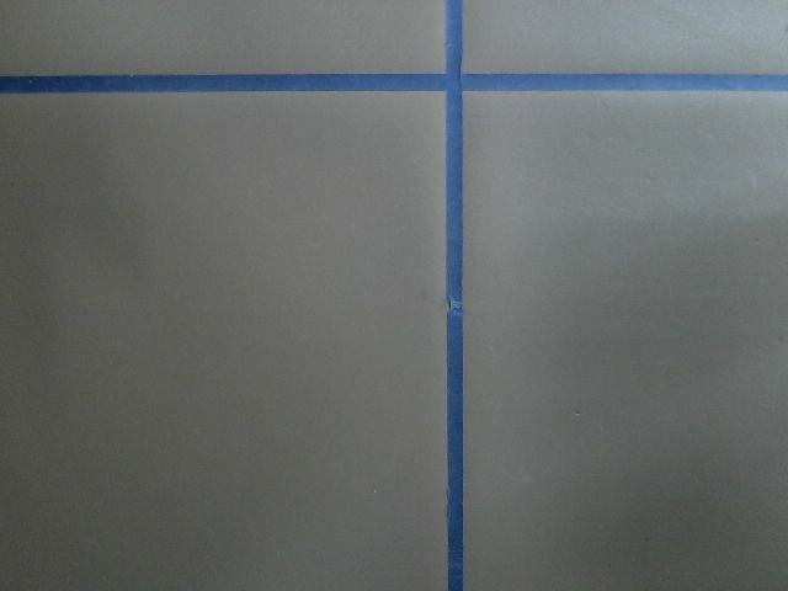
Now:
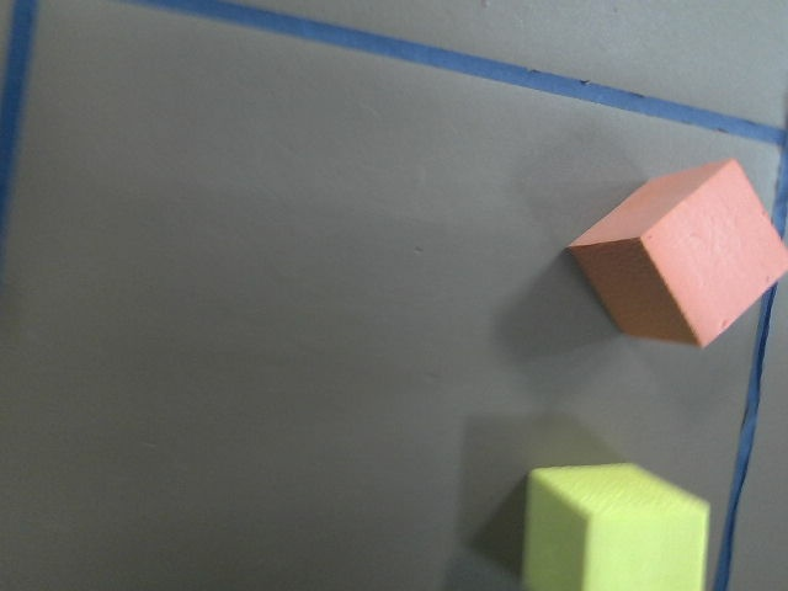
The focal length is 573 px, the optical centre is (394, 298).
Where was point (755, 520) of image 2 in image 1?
out of view
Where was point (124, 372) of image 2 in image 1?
[550, 363]
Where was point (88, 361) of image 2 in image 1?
[525, 358]
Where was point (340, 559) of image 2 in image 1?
[719, 488]
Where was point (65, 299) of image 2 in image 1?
[505, 316]
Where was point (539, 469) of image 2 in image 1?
out of view
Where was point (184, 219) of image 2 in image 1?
[579, 245]
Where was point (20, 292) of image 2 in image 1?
[475, 315]
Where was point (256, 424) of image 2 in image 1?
[647, 391]
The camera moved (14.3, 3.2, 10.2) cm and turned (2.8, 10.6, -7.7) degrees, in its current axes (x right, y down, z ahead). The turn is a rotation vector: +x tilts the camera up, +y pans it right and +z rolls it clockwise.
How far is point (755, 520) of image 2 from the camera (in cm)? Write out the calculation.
Same point in image 1: out of view, so can't triangulate
Estimated depth ~ 33.3 cm
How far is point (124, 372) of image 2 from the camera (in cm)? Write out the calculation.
Same point in image 1: (550, 363)
Lens distortion: small
Without the rotation = (550, 363) rotated by (-2.8, -10.6, 7.7) degrees = (430, 402)
Shift in x = 430 - 124 = 306 px
Pixels from centre = 430 - 394 = 36 px
Depth = (focal length * move right - pixels from centre * move ahead) / shift = (573 * 14.3 - 36 * 10.2) / 306 = (8193.9 - 367.2) / 306 = 7826.7 / 306 = 25.6 cm
